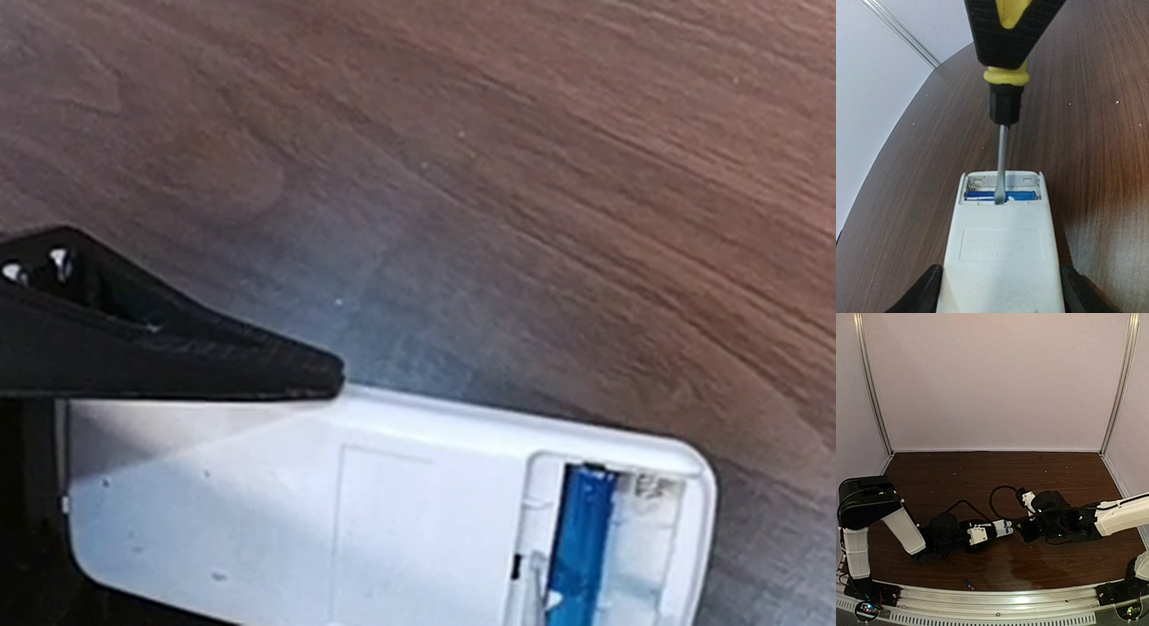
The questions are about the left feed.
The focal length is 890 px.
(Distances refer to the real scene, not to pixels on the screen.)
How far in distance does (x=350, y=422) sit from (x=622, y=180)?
0.348 ft

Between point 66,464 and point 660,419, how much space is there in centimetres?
13.1

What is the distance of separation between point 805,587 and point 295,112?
20.0cm

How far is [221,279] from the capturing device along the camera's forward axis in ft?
0.82

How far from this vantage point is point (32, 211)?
0.968 ft

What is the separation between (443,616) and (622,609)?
0.110ft

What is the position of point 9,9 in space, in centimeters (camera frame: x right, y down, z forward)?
(-19.3, -14.3, 37.4)

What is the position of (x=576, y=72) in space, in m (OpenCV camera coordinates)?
(0.044, -0.069, 0.246)

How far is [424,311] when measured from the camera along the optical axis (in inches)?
8.85

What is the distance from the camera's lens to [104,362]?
0.483ft

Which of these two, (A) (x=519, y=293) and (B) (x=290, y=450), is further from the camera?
(A) (x=519, y=293)

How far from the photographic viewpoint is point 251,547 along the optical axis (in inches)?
6.65

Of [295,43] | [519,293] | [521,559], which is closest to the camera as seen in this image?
[521,559]

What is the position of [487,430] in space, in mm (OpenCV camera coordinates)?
(12, 21, 156)

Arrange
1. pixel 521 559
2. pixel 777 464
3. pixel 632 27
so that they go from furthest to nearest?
pixel 632 27
pixel 777 464
pixel 521 559

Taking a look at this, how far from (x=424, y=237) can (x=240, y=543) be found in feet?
0.33

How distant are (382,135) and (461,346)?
0.246 ft

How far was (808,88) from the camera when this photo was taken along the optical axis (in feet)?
0.72

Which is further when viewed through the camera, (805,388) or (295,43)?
(295,43)

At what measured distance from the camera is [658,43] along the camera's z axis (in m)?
0.24

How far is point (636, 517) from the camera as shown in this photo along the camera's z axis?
155 millimetres

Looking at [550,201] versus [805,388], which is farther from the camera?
[550,201]

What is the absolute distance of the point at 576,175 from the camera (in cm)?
23.0
